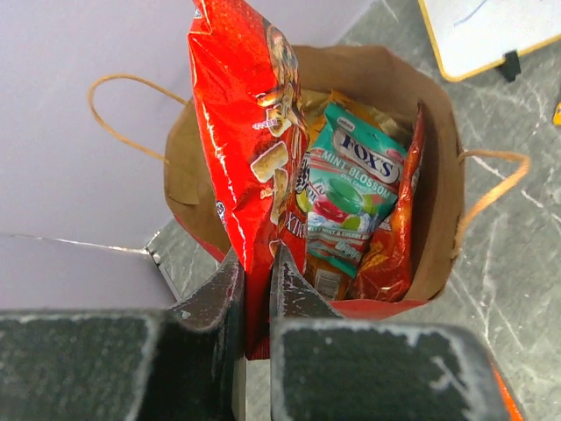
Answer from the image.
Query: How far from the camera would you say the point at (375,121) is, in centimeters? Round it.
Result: 48 centimeters
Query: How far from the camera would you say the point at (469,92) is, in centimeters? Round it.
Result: 49 centimeters
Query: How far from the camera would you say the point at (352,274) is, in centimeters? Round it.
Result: 43 centimeters
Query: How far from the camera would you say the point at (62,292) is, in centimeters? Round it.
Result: 49 centimeters
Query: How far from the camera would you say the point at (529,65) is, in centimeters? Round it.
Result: 47 centimeters
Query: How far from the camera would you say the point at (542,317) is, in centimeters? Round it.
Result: 40 centimeters
